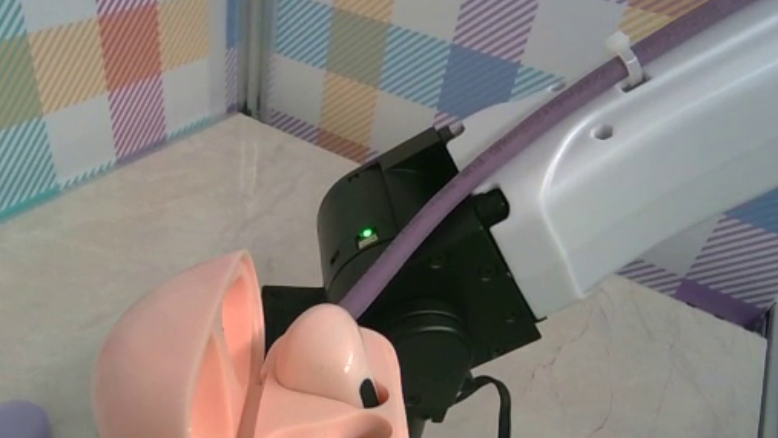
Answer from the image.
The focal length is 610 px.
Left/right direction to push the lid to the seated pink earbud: right.
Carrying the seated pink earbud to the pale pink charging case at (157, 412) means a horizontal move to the left in the frame.
